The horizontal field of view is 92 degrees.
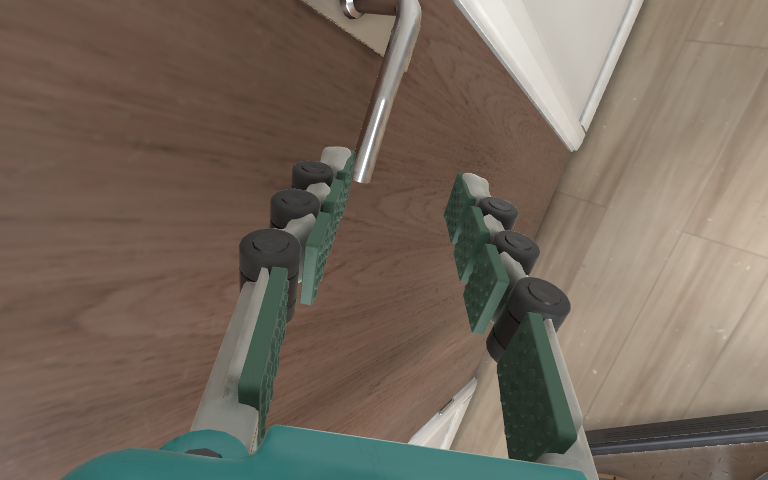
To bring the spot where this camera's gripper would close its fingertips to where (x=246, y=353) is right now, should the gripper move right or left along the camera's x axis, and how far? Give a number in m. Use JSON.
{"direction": "left", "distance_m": 0.032}

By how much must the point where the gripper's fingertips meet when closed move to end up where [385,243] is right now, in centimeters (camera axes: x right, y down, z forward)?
(-0.5, 1.8, 29.0)

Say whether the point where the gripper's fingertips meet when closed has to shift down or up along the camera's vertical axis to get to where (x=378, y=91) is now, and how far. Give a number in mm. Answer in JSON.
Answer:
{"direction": "up", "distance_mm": 80}

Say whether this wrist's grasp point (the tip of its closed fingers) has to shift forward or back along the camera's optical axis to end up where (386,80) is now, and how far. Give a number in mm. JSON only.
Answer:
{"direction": "forward", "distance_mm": 86}

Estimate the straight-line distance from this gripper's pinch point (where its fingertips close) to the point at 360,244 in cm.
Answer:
25.1

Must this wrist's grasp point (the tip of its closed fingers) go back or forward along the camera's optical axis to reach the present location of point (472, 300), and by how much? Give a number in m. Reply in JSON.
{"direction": "back", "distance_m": 0.032}

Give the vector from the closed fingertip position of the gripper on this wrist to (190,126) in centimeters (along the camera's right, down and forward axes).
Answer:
(-11.6, -5.0, 6.3)

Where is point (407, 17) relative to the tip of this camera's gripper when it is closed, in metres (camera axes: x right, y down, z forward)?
(0.007, -0.122, 0.079)

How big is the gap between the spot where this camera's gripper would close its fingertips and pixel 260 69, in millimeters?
149

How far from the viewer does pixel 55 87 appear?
16.1 cm

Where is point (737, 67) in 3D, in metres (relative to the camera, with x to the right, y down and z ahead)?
(0.850, -0.415, 0.900)

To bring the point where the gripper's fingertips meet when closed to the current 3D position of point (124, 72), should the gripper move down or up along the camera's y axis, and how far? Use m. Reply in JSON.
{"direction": "up", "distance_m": 0.066}

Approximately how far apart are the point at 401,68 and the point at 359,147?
0.183 ft

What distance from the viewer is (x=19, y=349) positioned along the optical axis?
18.8cm

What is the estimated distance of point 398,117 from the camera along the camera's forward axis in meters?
0.36

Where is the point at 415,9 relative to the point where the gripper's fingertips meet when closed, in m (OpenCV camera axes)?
(0.012, -0.127, 0.079)

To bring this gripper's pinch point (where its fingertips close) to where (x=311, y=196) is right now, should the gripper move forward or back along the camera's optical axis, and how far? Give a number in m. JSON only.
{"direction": "back", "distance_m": 0.033}

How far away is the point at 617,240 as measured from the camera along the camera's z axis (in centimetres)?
104.4

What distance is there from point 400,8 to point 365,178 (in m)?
0.11
